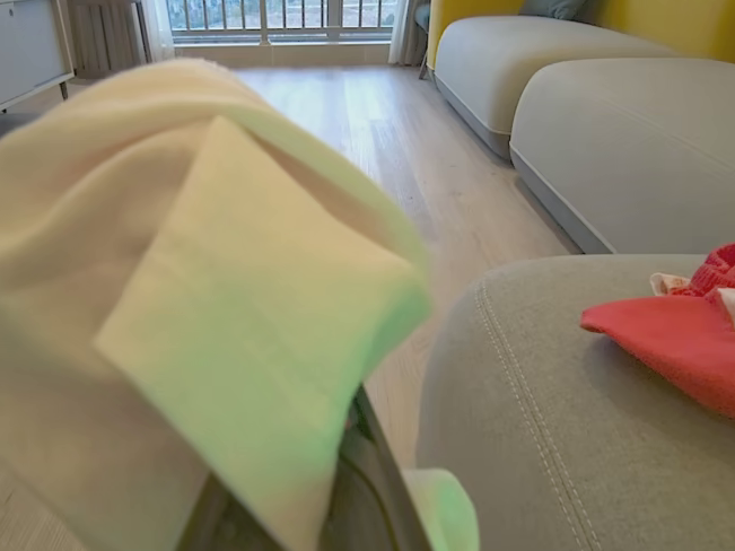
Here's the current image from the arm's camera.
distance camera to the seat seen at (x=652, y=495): 30.7 cm
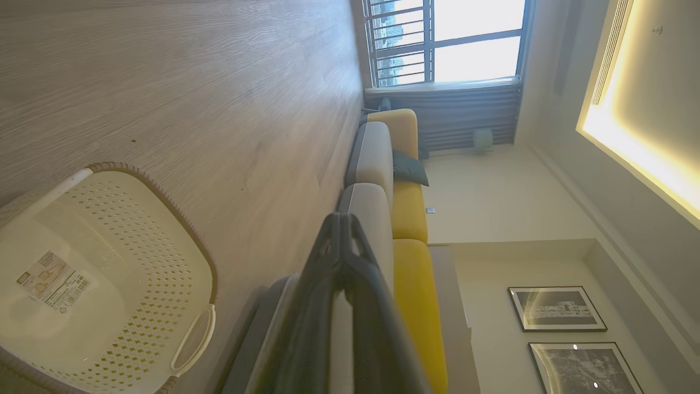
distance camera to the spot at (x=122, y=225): 41.0 cm
